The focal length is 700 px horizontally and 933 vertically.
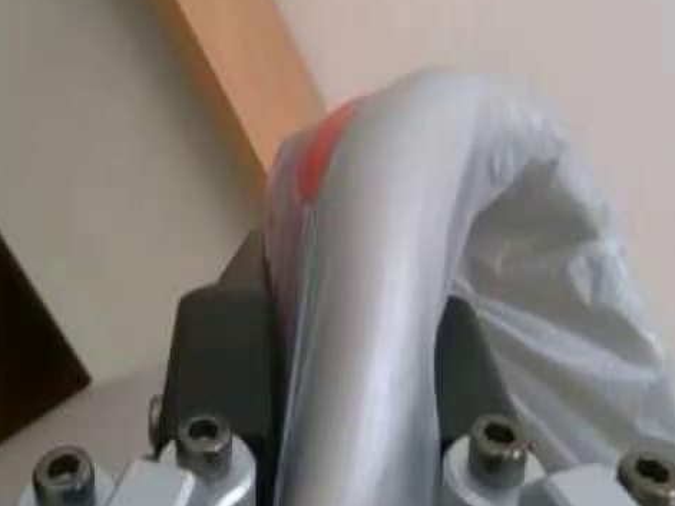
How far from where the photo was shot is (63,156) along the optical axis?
39.4 cm

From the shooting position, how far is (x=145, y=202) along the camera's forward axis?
0.402 m

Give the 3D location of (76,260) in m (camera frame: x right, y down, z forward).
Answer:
(-0.158, 0.003, 0.412)

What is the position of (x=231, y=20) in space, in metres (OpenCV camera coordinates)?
(-0.074, -0.121, 0.484)

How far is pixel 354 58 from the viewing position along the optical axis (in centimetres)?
71.0

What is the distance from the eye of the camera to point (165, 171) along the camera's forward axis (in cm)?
39.6

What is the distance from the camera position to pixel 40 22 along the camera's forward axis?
1.223 feet

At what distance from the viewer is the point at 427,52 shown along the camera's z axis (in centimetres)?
71.0

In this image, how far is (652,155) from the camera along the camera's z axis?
29.64 inches

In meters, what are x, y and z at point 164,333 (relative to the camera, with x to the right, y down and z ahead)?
(-0.108, 0.038, 0.427)

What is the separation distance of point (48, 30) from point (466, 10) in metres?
0.443

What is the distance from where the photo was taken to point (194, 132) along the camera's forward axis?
0.389 m

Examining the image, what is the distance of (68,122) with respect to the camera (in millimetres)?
389
